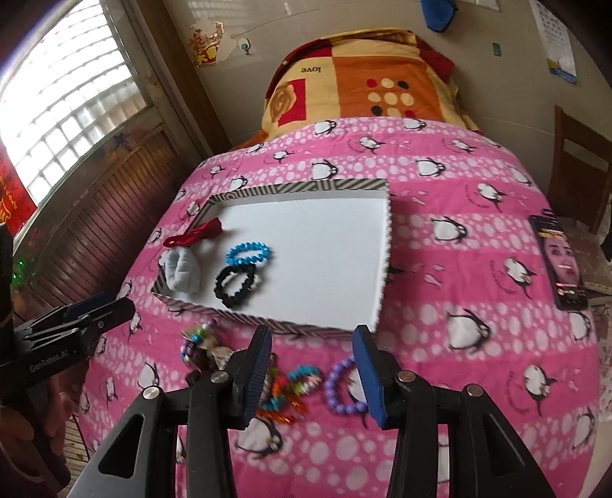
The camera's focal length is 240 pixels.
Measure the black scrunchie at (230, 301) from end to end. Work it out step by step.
Real span ≈ 6.0 cm
Edge pixels: (222, 301), (246, 264)
Span in pixels = √((246 − 222)² + (301 − 264)²) = 44 px
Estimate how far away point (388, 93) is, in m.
0.421
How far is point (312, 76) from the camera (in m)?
0.472
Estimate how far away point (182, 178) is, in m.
0.705
